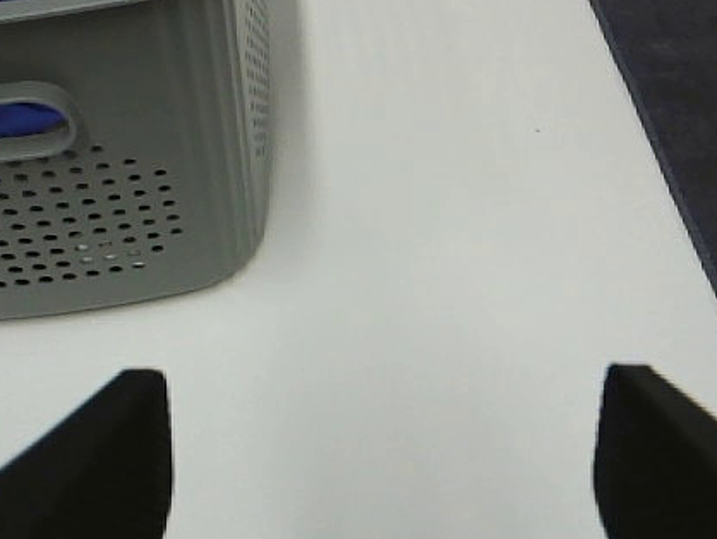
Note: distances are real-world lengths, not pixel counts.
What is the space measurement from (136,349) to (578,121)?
0.29 m

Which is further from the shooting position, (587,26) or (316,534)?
(587,26)

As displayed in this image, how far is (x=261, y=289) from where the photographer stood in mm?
446

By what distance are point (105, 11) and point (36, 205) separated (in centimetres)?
10.9

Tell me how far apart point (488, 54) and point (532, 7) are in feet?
0.20

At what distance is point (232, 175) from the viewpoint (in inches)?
15.11

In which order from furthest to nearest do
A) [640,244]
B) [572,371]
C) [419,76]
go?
[419,76], [640,244], [572,371]

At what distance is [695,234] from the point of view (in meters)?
0.47

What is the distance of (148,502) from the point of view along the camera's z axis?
11.2cm

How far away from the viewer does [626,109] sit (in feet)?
1.72

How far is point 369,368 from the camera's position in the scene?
1.372ft

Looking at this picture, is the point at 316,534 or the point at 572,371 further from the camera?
the point at 572,371

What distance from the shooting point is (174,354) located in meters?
0.42

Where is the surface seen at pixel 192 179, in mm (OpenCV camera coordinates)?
(-72, -39, 367)

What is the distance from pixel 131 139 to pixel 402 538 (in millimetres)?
201

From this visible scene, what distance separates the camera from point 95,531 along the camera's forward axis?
3.72 inches

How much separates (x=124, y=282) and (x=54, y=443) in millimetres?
332

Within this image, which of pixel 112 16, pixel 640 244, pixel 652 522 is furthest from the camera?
pixel 640 244

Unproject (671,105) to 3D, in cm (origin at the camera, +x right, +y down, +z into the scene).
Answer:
(19.8, -10.4, 52.5)

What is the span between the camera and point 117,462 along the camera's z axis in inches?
3.92

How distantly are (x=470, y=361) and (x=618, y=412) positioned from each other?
12.20 inches

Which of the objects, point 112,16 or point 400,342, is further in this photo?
point 400,342

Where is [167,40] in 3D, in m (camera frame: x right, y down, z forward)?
(-0.068, -0.082, 0.300)
